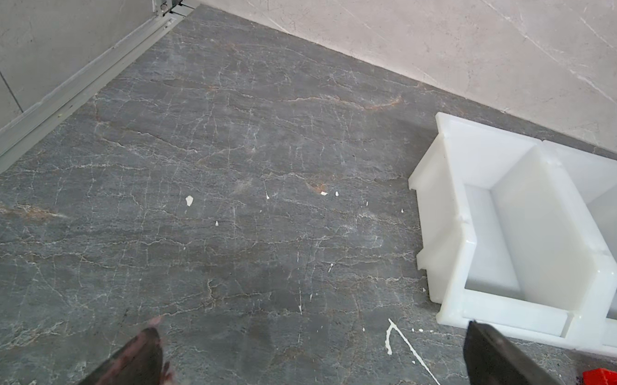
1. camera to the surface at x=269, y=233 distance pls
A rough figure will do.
About 29 cm
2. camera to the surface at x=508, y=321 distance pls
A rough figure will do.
About 25 cm
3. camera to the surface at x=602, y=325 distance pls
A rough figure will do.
About 25 cm
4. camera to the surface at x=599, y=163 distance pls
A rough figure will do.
About 33 cm
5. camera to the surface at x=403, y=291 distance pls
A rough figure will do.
About 28 cm
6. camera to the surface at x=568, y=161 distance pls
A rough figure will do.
About 33 cm
